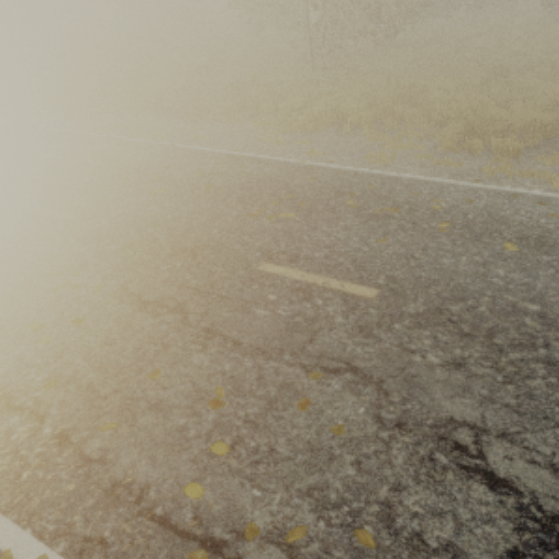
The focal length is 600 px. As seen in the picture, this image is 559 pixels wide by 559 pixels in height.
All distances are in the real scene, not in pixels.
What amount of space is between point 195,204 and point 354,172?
2739 millimetres

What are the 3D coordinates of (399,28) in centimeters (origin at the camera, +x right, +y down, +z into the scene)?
(401, -837, 1869)

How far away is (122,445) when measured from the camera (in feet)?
16.8

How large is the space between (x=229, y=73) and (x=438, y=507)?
16695mm

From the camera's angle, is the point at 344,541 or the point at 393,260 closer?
the point at 344,541

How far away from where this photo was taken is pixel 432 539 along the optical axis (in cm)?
413

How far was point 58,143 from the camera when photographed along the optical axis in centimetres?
1290

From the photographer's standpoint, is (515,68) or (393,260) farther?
(515,68)

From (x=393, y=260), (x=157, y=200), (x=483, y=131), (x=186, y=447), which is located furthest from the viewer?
(x=483, y=131)

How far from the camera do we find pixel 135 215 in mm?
8861

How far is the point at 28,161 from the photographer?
11728 millimetres

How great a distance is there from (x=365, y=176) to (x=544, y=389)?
5.33m

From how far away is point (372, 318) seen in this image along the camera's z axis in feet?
20.0

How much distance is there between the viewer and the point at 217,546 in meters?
4.29

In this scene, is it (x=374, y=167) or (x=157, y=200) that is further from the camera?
(x=374, y=167)

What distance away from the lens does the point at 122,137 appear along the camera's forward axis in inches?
514

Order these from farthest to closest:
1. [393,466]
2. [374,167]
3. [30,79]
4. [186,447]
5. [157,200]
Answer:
1. [30,79]
2. [374,167]
3. [157,200]
4. [186,447]
5. [393,466]

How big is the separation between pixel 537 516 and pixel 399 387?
141 centimetres

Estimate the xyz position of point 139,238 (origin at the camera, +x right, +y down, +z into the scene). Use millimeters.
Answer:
(-1891, -608, 8180)

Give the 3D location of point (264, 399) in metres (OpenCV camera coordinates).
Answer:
(-0.12, 0.96, 5.33)

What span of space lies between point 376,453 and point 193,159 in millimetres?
7668

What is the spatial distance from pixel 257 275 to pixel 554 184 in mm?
4999

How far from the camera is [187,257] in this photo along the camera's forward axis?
7.59 meters
